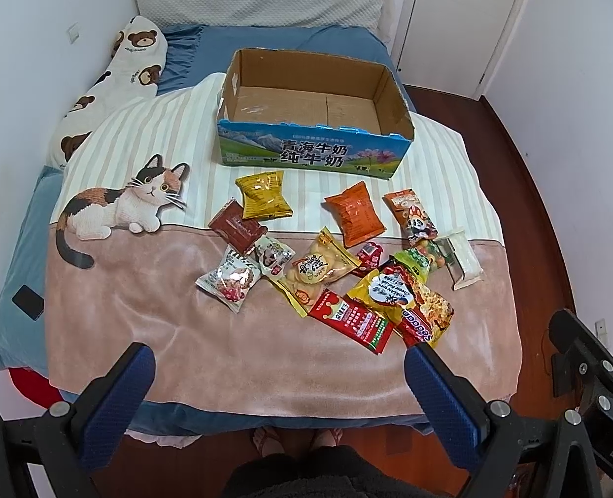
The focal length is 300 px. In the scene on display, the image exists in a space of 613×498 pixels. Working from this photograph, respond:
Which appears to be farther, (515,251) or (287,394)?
(515,251)

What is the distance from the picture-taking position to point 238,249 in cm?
52.4

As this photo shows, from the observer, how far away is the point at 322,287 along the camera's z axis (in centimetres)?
51.6

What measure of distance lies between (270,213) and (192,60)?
142.7 centimetres

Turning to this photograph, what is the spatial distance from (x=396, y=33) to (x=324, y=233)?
82.51 inches

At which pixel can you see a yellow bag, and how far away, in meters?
[264, 194], 0.536 meters

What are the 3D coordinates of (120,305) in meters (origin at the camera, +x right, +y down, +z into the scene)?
(-0.321, 0.097, 0.444)

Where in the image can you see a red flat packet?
(351, 320)

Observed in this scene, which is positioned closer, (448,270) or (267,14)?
(448,270)

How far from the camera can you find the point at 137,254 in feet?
1.586

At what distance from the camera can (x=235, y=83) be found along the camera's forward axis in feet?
1.942

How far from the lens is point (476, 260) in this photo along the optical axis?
1.766 feet

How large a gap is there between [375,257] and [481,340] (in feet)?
0.867

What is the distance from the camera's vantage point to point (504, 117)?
6.637 ft

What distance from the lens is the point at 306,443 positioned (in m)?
1.036

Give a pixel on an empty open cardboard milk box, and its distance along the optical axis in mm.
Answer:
(311,156), 550 mm

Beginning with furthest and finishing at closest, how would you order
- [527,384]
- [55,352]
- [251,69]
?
[527,384] > [251,69] > [55,352]

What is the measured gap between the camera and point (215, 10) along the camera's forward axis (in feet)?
5.027

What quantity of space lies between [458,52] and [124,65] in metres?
2.372

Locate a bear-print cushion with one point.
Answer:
[119,73]

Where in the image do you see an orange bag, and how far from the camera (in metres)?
(355,214), 0.546 metres

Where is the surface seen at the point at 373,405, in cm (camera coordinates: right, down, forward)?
(10.9, 24.2, 41.9)

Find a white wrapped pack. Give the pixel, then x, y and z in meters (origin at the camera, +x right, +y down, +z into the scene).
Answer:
(464,258), at (0.312, 0.017, 0.538)
